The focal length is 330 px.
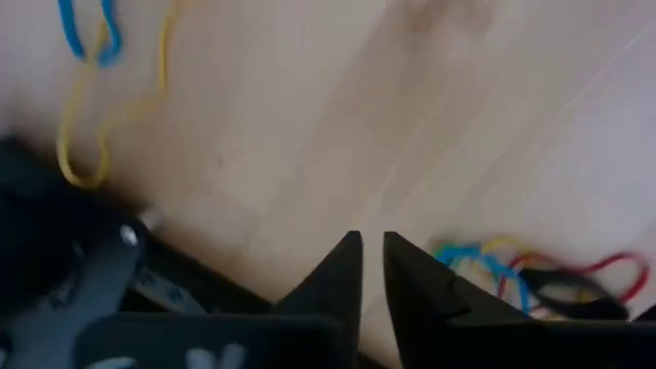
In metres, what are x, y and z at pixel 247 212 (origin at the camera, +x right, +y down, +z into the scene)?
(-0.052, 0.015, 0.207)

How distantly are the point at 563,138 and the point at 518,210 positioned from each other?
0.145ft

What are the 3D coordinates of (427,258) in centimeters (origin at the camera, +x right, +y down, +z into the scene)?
(2.4, 1.8, 8.3)

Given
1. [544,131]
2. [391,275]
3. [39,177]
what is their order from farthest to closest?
[39,177]
[544,131]
[391,275]

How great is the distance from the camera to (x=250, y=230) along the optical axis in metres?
0.21

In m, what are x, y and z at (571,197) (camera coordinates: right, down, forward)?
(0.133, 0.005, 0.182)

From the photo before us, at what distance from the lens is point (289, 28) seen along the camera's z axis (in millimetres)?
166

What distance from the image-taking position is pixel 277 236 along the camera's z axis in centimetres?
21.1

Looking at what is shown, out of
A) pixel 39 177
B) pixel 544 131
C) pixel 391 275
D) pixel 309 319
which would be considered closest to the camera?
pixel 309 319

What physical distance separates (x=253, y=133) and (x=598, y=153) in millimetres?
185

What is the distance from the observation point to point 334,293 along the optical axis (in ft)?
0.21

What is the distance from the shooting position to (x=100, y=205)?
7.78 inches

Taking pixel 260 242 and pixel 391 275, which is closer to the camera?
pixel 391 275

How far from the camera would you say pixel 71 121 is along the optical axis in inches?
7.74

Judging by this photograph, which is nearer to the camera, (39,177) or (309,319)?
(309,319)

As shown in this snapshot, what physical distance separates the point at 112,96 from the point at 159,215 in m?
0.08

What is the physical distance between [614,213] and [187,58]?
0.818 feet

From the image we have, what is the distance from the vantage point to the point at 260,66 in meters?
0.17

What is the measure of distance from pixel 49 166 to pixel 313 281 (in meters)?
0.22

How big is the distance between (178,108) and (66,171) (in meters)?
0.09

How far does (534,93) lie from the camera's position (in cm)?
16.5

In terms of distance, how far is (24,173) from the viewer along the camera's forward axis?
0.19 meters
